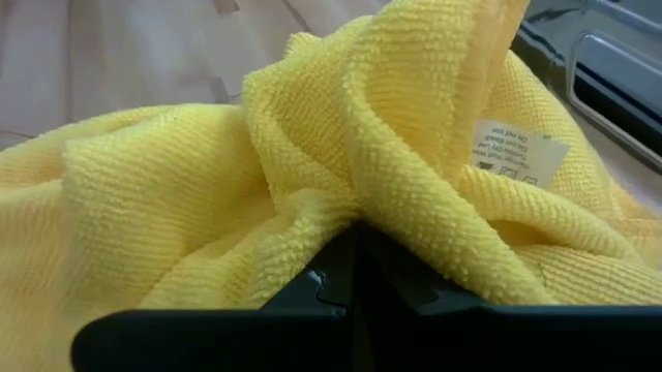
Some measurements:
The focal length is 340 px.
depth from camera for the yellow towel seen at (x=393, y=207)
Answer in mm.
84
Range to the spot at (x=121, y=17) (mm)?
343
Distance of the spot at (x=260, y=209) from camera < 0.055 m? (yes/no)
No
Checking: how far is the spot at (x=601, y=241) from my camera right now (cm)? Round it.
10
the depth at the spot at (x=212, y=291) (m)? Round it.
0.09
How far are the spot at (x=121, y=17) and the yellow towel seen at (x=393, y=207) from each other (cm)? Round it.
39
